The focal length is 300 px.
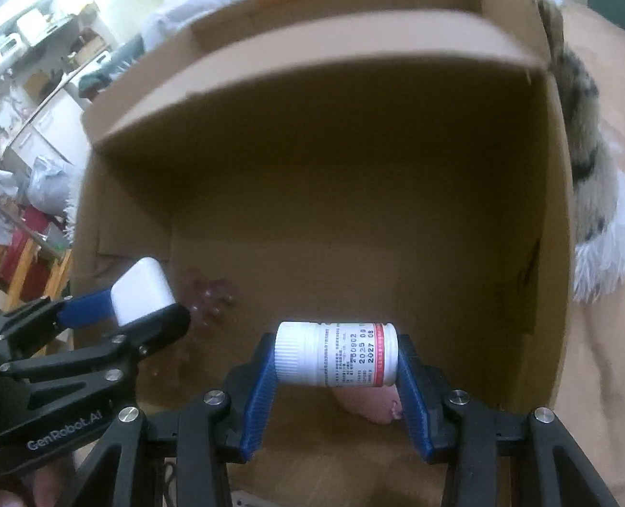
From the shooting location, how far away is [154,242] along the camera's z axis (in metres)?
0.244

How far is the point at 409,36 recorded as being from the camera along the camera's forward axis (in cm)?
10.6

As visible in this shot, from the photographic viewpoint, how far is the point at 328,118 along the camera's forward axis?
0.141 metres

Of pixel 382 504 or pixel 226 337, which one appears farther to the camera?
pixel 226 337

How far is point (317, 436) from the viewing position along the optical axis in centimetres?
14.9

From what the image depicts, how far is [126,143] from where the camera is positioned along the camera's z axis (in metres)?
0.168

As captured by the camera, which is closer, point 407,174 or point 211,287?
point 407,174

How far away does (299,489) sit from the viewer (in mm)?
101

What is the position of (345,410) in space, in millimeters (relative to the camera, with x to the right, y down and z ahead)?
(20, 105, 176)

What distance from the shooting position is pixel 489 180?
0.162m

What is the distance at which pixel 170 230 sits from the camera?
260mm

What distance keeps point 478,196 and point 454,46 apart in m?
0.106

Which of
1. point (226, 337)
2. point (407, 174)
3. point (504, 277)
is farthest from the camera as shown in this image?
point (226, 337)

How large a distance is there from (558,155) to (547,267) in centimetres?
3.9

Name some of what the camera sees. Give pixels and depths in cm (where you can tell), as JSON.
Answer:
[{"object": "white pill bottle", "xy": [335, 355], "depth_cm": 10.1}, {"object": "clear pink hair clip", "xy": [208, 295]}]

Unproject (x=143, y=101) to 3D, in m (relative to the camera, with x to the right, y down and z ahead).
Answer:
(-0.139, -0.123, 0.187)

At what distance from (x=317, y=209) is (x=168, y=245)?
0.152 m

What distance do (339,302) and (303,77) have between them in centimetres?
14.0
